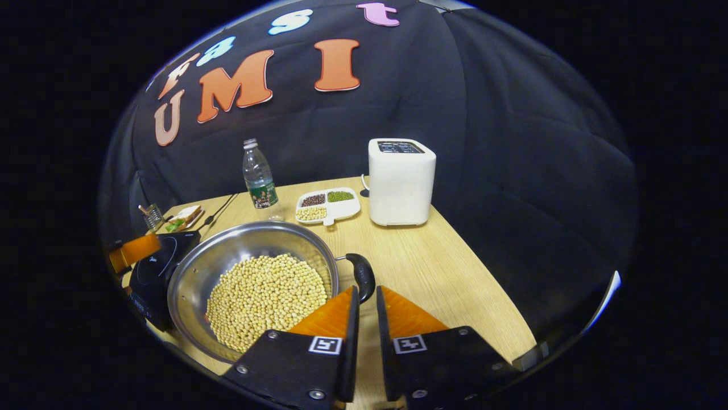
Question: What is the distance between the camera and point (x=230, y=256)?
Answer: 23.8 cm

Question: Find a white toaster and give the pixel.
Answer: (x=401, y=182)

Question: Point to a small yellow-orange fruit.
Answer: No small yellow-orange fruit in this image

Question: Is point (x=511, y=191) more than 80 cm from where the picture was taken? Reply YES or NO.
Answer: NO

